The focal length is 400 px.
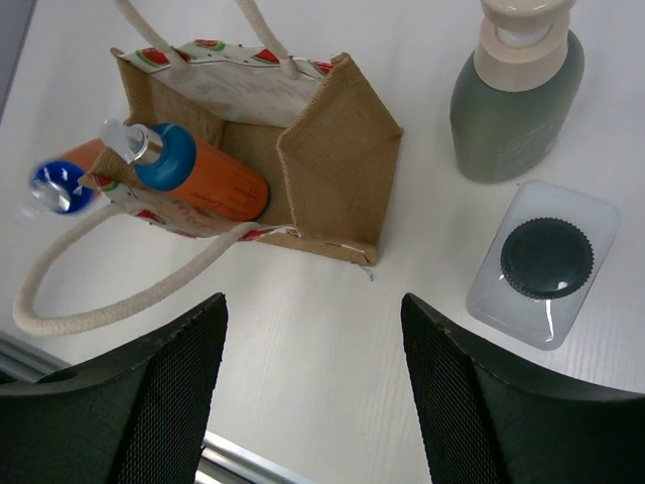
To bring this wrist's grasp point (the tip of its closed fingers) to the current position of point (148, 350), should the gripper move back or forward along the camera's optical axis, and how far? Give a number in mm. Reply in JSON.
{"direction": "back", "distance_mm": 59}

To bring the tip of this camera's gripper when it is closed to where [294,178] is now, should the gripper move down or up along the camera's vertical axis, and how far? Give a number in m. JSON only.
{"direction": "up", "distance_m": 0.062}

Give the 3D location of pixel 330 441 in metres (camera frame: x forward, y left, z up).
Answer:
(0.365, -0.007, -0.182)

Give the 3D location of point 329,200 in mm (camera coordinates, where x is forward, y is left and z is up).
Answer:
(289, -5, 33)

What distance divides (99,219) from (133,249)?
21.7 centimetres

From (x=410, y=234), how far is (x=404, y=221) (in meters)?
0.014

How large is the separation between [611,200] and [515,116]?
142 mm

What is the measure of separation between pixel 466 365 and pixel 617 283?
0.294 meters

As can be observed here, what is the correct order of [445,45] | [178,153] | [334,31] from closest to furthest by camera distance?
[178,153] → [445,45] → [334,31]

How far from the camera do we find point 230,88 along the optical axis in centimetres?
36.6

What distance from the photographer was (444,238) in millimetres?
354

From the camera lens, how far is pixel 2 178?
0.615 m

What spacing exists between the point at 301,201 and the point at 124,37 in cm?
48.7

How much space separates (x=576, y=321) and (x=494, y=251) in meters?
0.178

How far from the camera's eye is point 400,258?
366 mm

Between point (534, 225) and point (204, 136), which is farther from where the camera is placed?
point (204, 136)

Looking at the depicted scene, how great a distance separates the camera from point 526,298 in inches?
6.91

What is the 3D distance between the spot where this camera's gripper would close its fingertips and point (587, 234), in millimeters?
123

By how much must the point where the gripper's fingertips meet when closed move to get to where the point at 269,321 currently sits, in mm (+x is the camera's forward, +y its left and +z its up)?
(257, 51, -58)

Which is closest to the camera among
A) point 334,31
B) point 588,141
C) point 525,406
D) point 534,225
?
point 525,406

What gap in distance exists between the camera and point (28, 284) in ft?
0.764

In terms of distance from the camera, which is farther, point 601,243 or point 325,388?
point 325,388

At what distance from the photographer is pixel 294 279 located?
0.403m

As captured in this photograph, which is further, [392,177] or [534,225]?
[392,177]

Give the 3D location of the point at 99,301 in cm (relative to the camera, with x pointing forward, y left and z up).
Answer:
(49.8, 28.4, -7.2)

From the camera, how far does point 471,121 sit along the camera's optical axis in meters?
0.252

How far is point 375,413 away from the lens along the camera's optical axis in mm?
354
